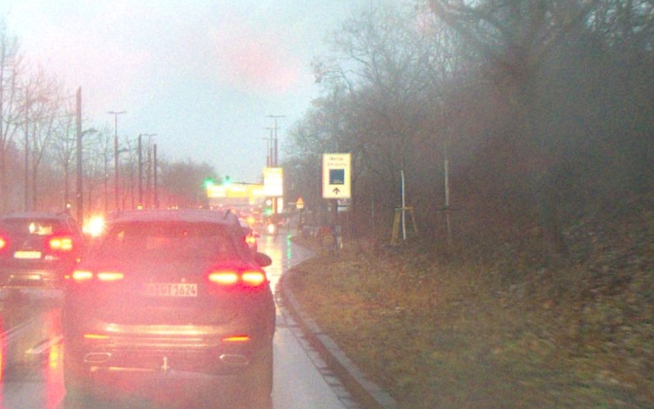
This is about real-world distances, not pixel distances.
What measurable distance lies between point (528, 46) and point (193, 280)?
1221 cm

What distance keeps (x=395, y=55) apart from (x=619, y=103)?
31083 mm

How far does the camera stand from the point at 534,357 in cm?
1347

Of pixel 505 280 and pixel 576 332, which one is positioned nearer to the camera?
pixel 576 332

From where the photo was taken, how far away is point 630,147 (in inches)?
944

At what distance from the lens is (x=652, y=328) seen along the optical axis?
13905mm

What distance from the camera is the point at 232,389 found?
10892 millimetres

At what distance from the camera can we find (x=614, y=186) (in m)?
26.1

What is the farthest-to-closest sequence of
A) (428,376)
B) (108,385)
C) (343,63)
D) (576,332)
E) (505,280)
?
1. (343,63)
2. (505,280)
3. (576,332)
4. (428,376)
5. (108,385)

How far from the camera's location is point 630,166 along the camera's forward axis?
23.9 meters

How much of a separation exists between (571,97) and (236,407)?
18.1 m

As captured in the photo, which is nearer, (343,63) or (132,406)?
(132,406)

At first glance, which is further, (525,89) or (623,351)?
(525,89)

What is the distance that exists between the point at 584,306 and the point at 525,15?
8.14 m

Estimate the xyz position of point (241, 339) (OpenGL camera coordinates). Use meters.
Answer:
(-0.69, -1.04, -10.93)

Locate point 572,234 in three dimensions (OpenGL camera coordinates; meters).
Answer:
(4.35, -0.51, -24.90)

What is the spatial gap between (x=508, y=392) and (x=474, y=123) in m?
20.0

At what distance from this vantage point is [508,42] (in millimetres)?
22029

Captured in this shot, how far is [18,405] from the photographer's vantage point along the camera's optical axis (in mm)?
10822

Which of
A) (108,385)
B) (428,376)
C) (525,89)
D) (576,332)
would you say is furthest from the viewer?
(525,89)

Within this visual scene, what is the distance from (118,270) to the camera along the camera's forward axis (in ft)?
35.7

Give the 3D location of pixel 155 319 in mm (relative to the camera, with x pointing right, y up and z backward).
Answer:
(-1377, -884, -10876)

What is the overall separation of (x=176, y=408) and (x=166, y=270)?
1.07 metres
